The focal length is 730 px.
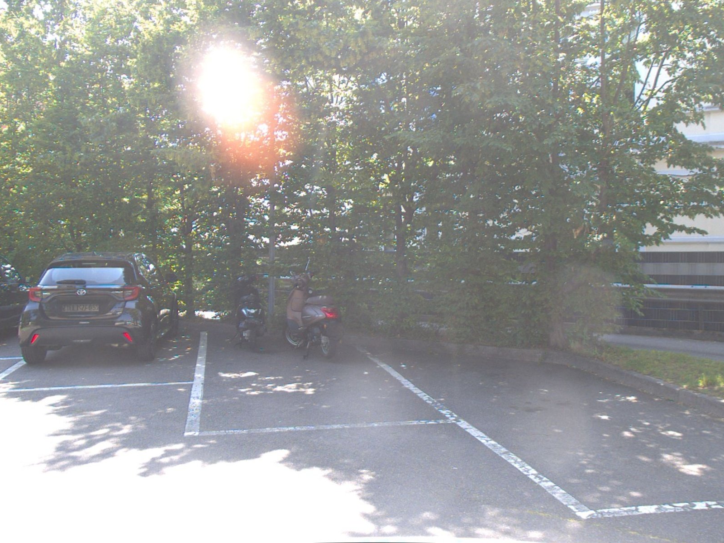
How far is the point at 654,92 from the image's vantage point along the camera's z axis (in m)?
9.29

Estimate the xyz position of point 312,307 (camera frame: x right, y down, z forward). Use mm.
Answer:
(-690, 468, 10186)

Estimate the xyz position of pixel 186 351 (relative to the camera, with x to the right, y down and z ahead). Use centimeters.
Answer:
(-265, 115, 1105)

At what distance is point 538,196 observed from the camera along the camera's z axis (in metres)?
9.97

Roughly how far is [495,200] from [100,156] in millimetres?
7334

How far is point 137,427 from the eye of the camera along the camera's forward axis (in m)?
6.59

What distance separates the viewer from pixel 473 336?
10.9 meters

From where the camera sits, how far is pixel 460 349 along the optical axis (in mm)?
10795

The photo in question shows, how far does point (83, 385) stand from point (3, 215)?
9.97m

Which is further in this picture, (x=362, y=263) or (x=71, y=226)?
(x=71, y=226)

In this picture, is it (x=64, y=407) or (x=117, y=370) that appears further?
(x=117, y=370)

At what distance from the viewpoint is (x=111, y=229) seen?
1507 cm

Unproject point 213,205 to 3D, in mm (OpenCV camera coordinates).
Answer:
(-2735, -1160, 13477)

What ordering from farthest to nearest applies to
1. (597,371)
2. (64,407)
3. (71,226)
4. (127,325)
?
(71,226) → (127,325) → (597,371) → (64,407)

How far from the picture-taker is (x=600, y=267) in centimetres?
933

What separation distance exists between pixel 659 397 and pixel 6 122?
15667 mm

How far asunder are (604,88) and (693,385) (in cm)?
397

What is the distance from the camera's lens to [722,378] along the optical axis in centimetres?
749

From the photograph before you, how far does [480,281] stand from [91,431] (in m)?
6.22

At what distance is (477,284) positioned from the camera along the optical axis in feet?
37.0

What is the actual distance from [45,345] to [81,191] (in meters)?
4.61

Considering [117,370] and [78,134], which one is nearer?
[117,370]

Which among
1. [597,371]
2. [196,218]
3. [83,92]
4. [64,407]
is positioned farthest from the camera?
[83,92]
